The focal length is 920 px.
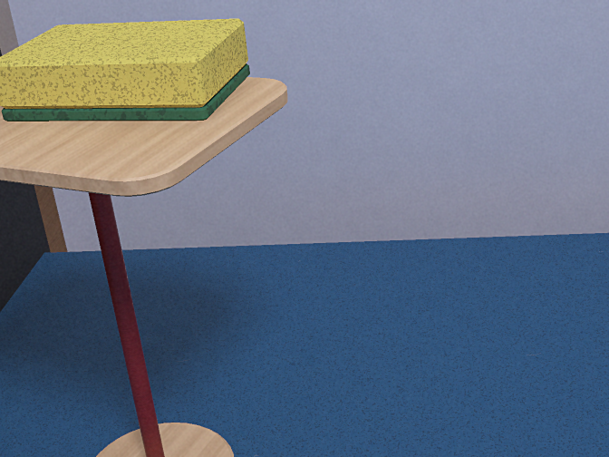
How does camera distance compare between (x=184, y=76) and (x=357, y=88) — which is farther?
(x=357, y=88)

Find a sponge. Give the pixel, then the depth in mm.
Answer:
(123,72), 411 mm

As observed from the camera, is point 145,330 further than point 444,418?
Yes

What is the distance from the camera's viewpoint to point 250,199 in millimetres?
884

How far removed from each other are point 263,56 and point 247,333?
10.58 inches

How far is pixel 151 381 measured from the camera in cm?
63.4

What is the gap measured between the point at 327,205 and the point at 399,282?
17.6cm

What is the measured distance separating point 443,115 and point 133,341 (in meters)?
0.43

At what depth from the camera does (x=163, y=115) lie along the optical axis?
416 millimetres

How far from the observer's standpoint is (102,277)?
776mm

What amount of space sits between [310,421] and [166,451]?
0.09 m

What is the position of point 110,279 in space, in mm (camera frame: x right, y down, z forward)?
(-101, 27, 478)

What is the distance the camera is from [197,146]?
15.18 inches

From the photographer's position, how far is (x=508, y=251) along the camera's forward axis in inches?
29.50

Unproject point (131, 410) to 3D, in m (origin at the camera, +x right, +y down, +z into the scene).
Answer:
(-0.114, 0.119, 0.607)

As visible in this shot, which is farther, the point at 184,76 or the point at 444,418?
the point at 444,418

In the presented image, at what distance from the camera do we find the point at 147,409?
1.689 feet

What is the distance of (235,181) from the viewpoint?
34.52 inches
